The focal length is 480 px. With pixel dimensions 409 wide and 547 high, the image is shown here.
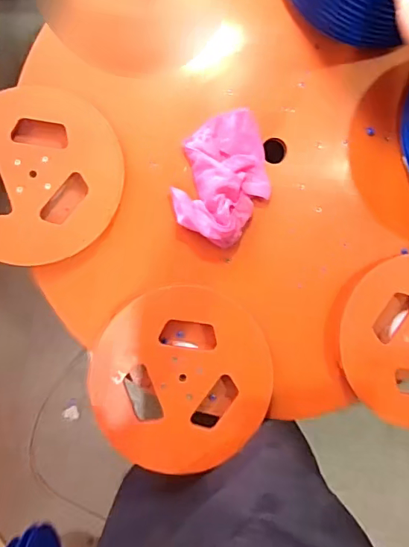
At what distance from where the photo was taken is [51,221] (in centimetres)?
76.0

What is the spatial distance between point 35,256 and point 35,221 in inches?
2.15

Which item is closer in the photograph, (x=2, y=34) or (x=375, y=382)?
(x=375, y=382)

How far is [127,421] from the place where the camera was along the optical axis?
77.4 centimetres

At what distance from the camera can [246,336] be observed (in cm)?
76.3

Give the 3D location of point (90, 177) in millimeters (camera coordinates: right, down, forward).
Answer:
(-179, -156, 741)

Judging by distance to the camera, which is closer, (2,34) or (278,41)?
(278,41)

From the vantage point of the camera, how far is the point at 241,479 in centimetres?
69.3

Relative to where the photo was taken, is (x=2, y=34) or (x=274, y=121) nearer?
(x=274, y=121)

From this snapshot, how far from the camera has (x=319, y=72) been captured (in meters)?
0.751

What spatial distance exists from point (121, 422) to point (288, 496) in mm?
271

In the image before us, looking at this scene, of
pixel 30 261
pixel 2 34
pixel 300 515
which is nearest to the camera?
pixel 300 515

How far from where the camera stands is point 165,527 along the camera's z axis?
71.1 centimetres

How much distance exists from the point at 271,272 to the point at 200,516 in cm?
34.9

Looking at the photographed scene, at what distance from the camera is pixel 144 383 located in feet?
2.540

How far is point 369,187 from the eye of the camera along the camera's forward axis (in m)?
0.770

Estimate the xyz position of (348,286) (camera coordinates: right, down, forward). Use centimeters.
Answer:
(23.6, 1.5, 78.8)

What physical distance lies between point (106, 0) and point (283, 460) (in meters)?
0.730

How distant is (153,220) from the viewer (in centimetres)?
79.2

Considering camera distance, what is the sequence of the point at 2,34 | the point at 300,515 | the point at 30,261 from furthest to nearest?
the point at 2,34
the point at 30,261
the point at 300,515

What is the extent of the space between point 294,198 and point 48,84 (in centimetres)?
44.2

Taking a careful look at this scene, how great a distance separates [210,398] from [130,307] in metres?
0.197

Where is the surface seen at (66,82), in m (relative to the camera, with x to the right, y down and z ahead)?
(-0.221, -0.308, 0.726)
